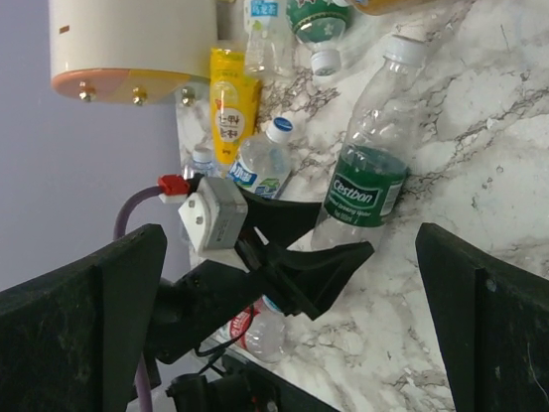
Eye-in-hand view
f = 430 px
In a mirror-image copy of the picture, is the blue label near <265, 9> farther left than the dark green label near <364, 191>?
no
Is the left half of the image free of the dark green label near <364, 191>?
yes
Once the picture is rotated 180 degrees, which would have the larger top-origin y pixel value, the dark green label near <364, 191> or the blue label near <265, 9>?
the blue label
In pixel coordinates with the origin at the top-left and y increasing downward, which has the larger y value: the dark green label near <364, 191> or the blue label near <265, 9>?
the dark green label
